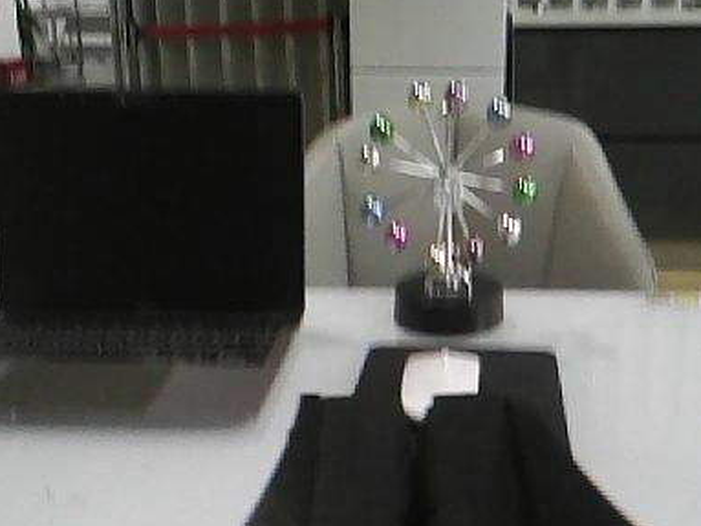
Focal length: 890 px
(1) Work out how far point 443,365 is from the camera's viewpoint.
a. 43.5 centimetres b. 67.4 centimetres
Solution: b
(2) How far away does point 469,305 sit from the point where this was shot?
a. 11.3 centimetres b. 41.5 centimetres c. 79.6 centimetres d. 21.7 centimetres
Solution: c
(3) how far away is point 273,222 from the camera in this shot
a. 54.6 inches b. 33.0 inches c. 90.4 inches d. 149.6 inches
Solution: b
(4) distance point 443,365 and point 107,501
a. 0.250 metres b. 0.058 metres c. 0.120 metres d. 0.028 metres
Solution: a
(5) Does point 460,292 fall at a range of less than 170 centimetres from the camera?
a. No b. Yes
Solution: b
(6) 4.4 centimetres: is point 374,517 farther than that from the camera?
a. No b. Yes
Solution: b
